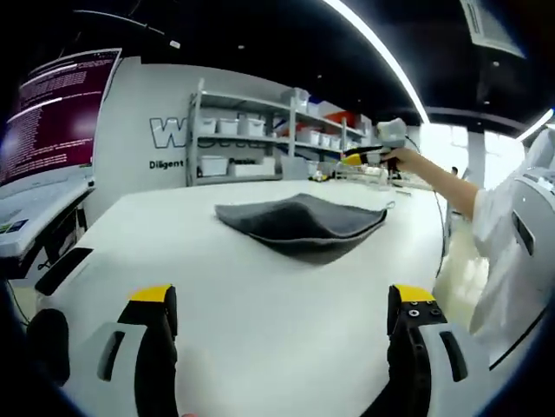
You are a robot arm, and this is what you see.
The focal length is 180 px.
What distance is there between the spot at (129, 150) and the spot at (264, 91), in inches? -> Roughly 100.9 in in a straight line.
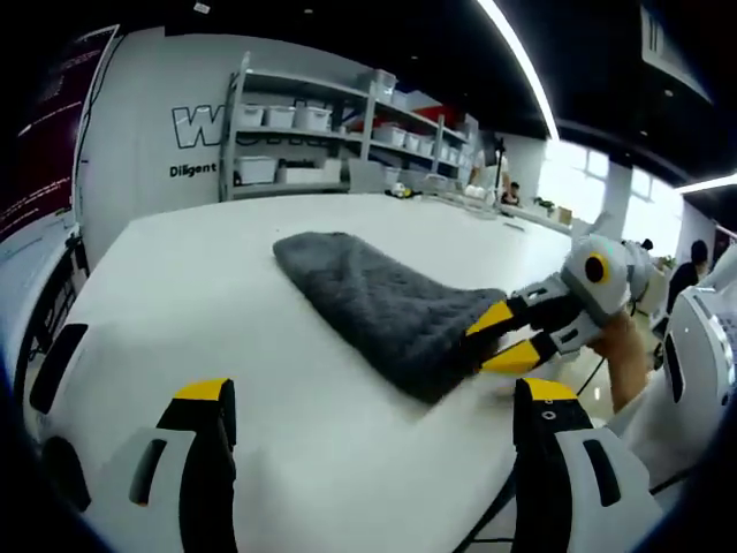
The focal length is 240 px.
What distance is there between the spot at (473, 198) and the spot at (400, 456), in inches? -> Roughly 52.3 in in a straight line.
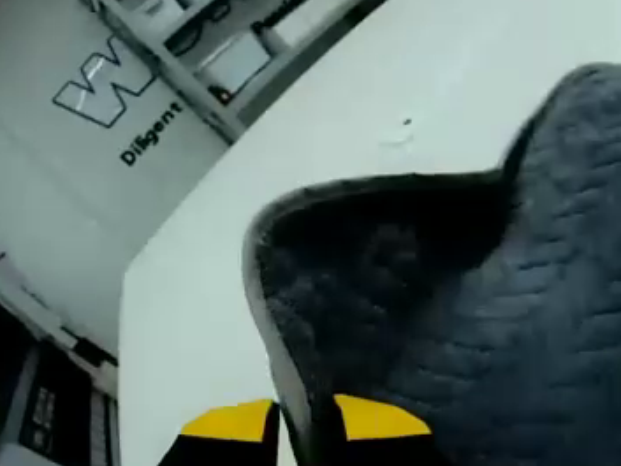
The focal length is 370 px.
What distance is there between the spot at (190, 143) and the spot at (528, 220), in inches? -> Roughly 98.4 in in a straight line.
